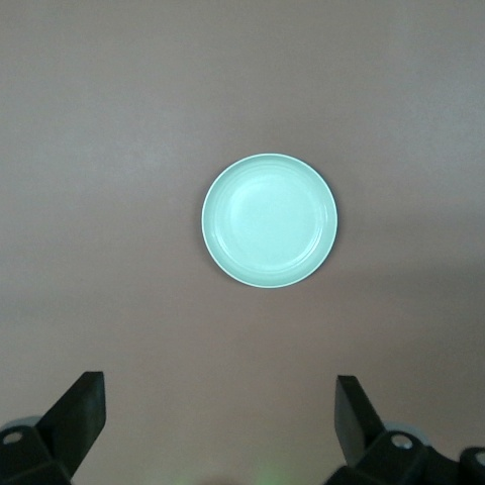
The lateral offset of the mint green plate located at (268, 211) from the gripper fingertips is 4.4 cm to the right.
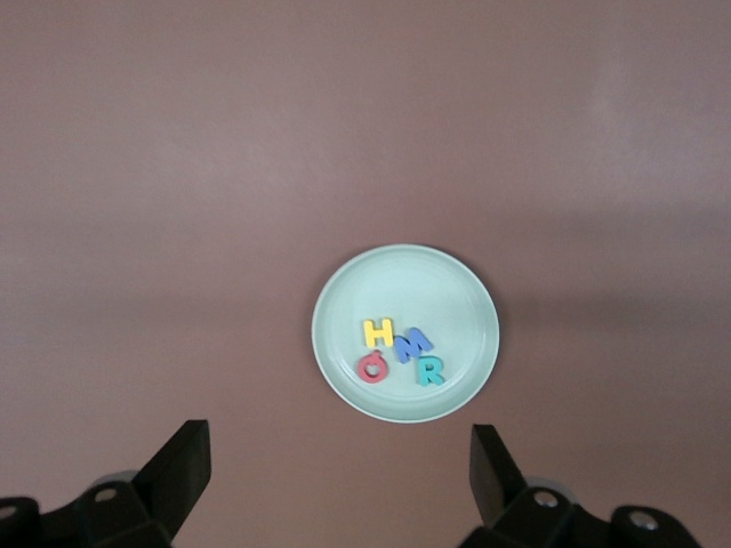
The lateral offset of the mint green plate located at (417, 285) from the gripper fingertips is 6.2 cm to the right.
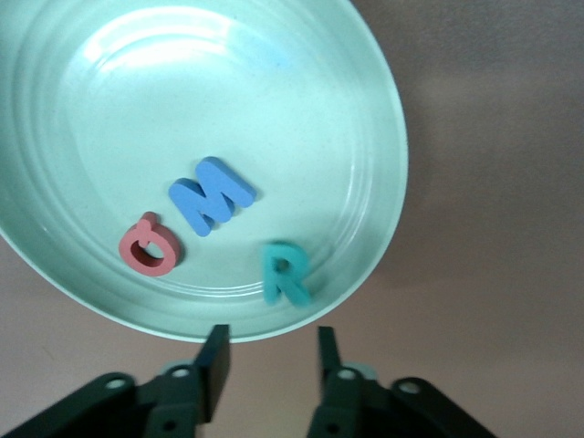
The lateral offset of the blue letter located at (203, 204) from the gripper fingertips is 3.5 cm to the left.
